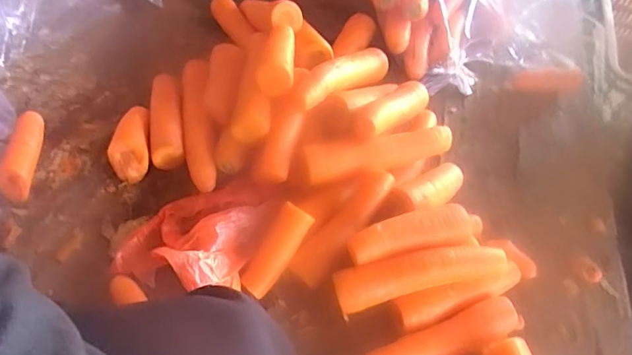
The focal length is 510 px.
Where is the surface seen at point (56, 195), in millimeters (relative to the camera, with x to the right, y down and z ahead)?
(-296, 21, 585)

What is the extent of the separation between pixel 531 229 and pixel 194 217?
39.8cm

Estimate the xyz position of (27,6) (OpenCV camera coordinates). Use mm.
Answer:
(-399, -236, 709)

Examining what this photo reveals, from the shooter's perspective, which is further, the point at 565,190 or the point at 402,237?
the point at 565,190

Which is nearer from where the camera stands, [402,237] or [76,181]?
[402,237]

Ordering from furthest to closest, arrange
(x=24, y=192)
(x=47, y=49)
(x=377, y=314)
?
(x=47, y=49) > (x=24, y=192) > (x=377, y=314)

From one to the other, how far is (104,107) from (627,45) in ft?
4.224

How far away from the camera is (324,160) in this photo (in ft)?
1.912

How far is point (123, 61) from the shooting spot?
72.6cm

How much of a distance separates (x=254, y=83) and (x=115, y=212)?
217 mm

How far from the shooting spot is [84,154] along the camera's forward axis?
0.630m

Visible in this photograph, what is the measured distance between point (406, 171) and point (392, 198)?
3.07 inches

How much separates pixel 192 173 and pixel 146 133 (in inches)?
3.25

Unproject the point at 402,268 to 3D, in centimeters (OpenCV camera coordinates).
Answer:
(8.5, 8.9, 50.5)

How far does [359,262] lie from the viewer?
0.513 meters

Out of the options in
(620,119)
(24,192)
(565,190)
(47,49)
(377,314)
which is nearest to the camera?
(377,314)

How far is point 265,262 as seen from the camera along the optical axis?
51.9cm

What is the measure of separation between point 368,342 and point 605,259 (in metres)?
0.302

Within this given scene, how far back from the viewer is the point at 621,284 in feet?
1.890

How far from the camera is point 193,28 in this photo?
77.3 cm

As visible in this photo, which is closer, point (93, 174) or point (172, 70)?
point (93, 174)

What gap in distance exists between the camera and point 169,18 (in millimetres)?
793

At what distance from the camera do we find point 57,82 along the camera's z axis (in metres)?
0.702
